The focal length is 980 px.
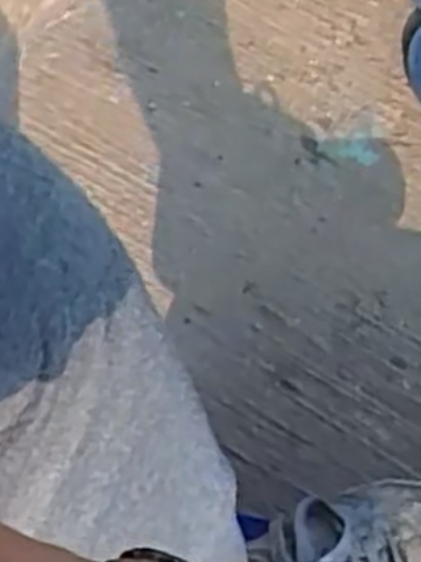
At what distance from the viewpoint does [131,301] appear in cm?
30.3

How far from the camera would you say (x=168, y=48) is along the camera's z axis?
1161mm

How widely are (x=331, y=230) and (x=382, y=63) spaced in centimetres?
22.9

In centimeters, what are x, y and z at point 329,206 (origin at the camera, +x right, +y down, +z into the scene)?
(12.4, -7.8, 101.8)

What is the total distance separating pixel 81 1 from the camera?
46.32 inches

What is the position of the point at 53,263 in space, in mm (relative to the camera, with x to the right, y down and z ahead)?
(-41, -5, 266)

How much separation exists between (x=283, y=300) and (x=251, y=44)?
0.34m

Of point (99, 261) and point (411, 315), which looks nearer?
point (99, 261)

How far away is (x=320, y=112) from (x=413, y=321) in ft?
0.91

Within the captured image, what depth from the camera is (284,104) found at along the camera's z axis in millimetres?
1104

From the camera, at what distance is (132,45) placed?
3.835 feet

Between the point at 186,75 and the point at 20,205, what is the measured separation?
0.91 meters

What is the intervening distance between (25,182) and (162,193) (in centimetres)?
79.7

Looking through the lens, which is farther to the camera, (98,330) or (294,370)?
(294,370)

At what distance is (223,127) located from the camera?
1.10 metres

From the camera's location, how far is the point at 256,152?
42.19 inches

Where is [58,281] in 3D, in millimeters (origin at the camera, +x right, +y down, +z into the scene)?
(-40, 0, 268)

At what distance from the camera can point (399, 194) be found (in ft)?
3.35

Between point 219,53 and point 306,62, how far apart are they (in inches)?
4.05

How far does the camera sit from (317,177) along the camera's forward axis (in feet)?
3.46
